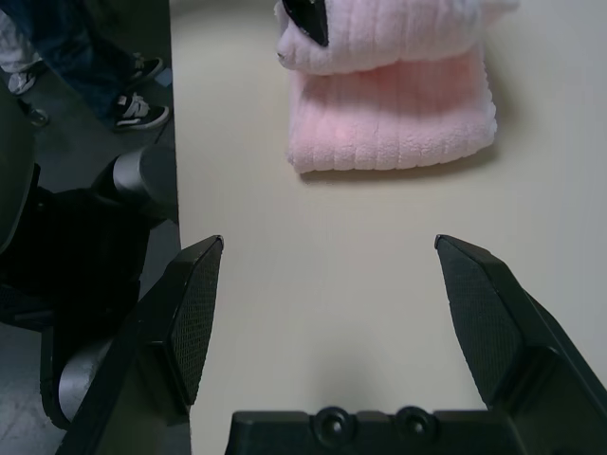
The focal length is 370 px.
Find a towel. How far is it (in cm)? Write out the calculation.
Position in the image: (377, 104)
Edge pixels: (292, 87), (487, 79)
Size in the image = √((487 − 292)² + (87 − 79)²) = 195 px
Real size ≈ 13.0 cm
Depth = focal length × real size ÷ size in the image = 370 × 13.0 ÷ 195 = 24.7 cm
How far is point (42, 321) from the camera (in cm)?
38.0
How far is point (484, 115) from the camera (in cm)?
22.7
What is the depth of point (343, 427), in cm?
6.1
